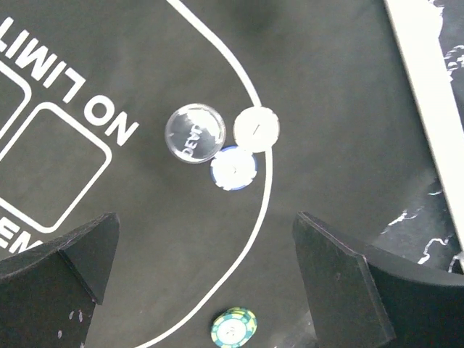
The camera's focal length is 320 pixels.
[request] What forward advance puts the fingertips level with the white chip at (x=257, y=122) (centimetres)?
[reply] 13.0
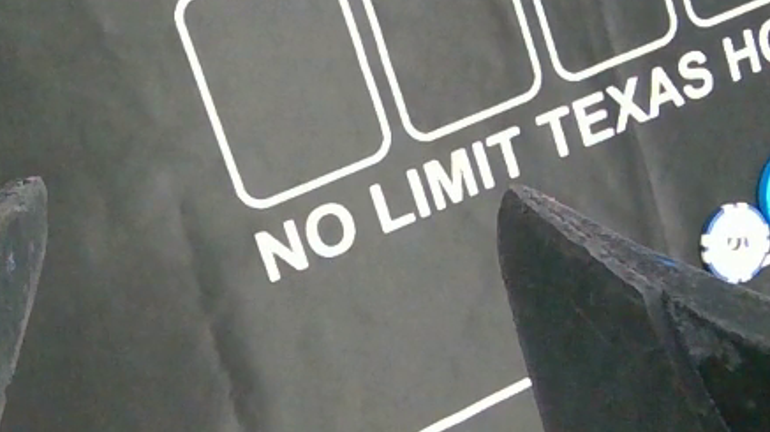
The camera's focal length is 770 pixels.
[request] What forward advance puts the fingertips level with the white chip at (x=737, y=231) (centimetres)?
[reply] 11.1
